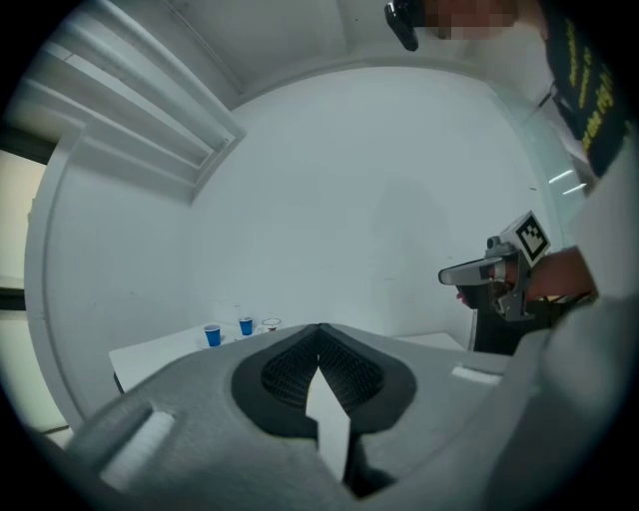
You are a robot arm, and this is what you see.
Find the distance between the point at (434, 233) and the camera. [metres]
0.543 metres
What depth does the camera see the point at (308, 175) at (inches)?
28.0 inches
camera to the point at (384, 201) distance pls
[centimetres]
60.5 centimetres
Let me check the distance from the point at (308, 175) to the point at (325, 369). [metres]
0.788 metres
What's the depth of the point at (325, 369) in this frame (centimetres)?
9.0 centimetres
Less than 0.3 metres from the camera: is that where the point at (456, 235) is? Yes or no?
no
